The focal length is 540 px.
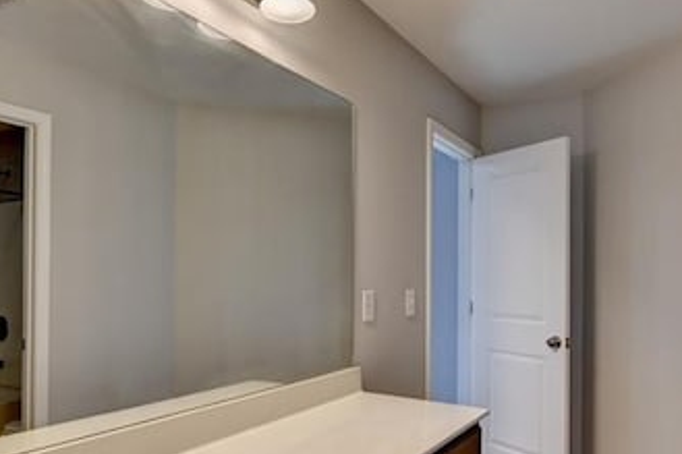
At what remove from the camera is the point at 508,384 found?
295cm

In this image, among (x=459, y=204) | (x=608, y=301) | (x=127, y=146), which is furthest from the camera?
(x=459, y=204)

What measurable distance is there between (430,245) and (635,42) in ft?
4.38

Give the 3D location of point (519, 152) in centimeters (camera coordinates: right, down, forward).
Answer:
(104, -42, 302)

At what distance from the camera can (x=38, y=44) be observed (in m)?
1.26

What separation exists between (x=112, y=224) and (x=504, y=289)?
7.54 ft

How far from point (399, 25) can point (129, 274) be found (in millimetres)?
1635

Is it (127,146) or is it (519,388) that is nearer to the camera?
(127,146)

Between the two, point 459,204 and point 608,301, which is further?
point 459,204

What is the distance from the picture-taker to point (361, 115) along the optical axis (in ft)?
7.14

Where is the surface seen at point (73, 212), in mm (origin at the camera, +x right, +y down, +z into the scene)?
(-575, -22, 1278)

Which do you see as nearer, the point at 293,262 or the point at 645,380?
the point at 293,262

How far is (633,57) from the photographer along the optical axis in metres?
2.56

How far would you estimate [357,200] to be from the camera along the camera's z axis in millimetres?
2087

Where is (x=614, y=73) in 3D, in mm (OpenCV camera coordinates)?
(1457, -802, 2755)

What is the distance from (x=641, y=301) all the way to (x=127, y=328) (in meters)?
2.33

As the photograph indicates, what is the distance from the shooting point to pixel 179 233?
150 centimetres

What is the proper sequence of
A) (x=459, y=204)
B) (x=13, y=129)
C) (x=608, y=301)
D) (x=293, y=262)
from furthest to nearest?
1. (x=459, y=204)
2. (x=608, y=301)
3. (x=293, y=262)
4. (x=13, y=129)

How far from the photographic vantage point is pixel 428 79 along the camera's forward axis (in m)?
2.77

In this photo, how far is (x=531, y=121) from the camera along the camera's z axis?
3.27 m

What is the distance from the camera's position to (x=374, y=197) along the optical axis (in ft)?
7.19

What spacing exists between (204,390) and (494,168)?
228 centimetres

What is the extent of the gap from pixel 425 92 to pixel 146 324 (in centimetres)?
185
